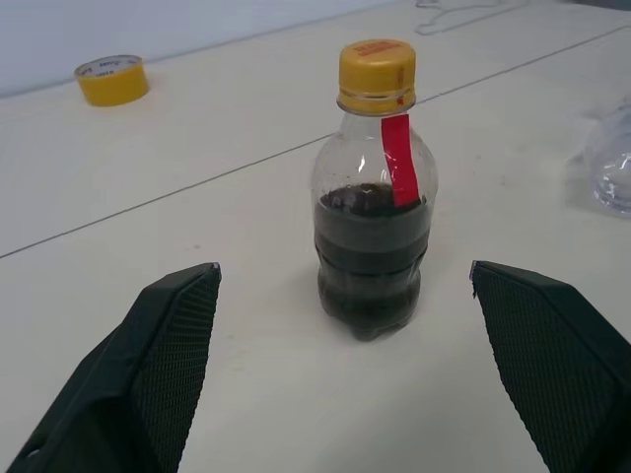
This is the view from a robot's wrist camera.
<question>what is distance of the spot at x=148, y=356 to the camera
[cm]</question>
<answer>Roughly 6.2cm.</answer>
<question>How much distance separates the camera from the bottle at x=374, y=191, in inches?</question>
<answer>Depth: 6.3in.</answer>
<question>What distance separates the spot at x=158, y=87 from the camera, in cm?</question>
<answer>I'd say 51.9cm.</answer>
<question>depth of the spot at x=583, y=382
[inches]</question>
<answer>That's 2.5in.</answer>
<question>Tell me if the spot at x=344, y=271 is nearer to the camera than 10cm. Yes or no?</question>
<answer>No.</answer>
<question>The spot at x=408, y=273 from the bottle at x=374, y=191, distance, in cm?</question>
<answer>Just about 5.1cm.</answer>
